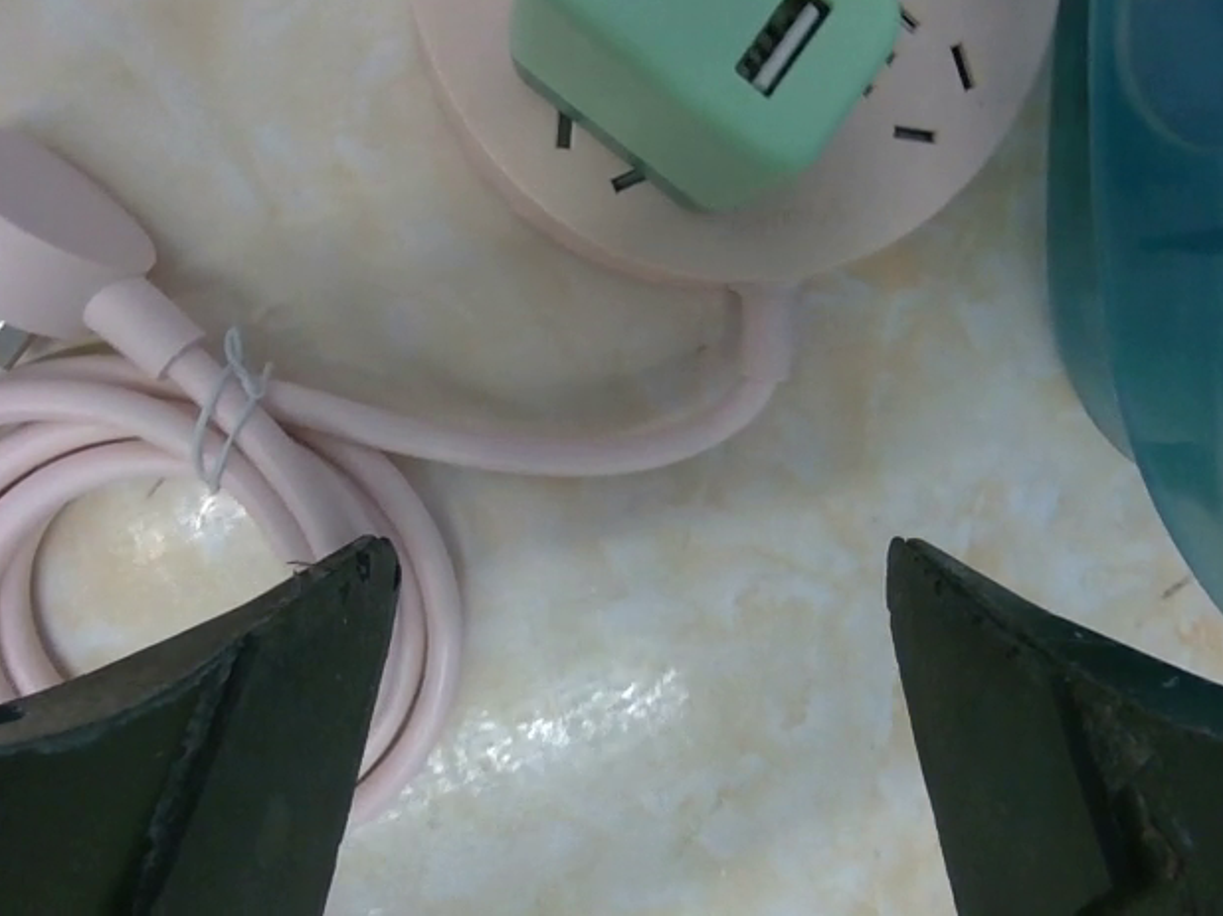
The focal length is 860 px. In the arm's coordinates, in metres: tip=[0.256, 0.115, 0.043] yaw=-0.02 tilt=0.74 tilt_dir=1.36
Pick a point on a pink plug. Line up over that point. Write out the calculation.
Pink plug: pixel (2, 224)
Spot straight below the gripper: (612, 511)
Gap right in the image ≈ -0.099 m
Gap up in the image ≈ 0.055 m
Image right, in the arm's axes = (cos(yaw), sin(yaw)) = (cos(-0.02), sin(-0.02)) = (1.000, -0.020)
Image up, in the arm's axes = (-sin(yaw), cos(yaw)) = (0.020, 1.000)
Move = gap right × image right + gap up × image up = -0.099 × (1.000, -0.020) + 0.055 × (0.020, 1.000) = (-0.098, 0.057) m
Target = tip + move = (0.256, 0.115) + (-0.098, 0.057) = (0.158, 0.172) m
Distance to move = √((-0.098)² + 0.057²) = 0.113 m
Already lined up (within 0.02 m)? 0.113 ≥ 0.02, so no
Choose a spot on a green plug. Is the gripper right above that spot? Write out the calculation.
Green plug: pixel (713, 64)
Spot straight below the gripper: (612, 511)
Gap right in the image ≈ 0.004 m
Gap up in the image ≈ 0.072 m
Image right, in the arm's axes = (cos(yaw), sin(yaw)) = (cos(-0.02), sin(-0.02)) = (1.000, -0.020)
Image up, in the arm's axes = (-sin(yaw), cos(yaw)) = (0.020, 1.000)
Move = gap right × image right + gap up × image up = 0.004 × (1.000, -0.020) + 0.072 × (0.020, 1.000) = (0.005, 0.072) m
Target = tip + move = (0.256, 0.115) + (0.005, 0.072) = (0.261, 0.187) m
Distance to move = √(0.005² + 0.072²) = 0.072 m
Lined up (within 0.02 m)? 0.072 ≥ 0.02, so no
